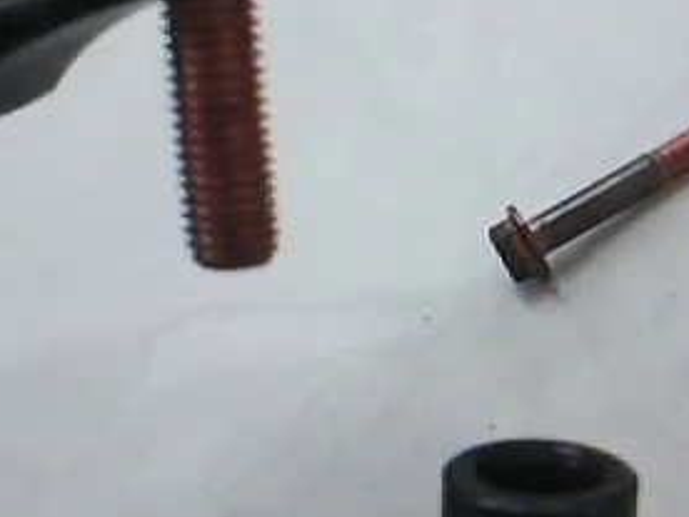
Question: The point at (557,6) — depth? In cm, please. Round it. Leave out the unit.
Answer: 37

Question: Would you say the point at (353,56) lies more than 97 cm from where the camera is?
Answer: no

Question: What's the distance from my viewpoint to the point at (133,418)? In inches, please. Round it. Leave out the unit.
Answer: 13

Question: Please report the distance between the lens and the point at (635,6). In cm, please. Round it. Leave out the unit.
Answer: 35

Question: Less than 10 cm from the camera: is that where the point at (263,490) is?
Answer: no

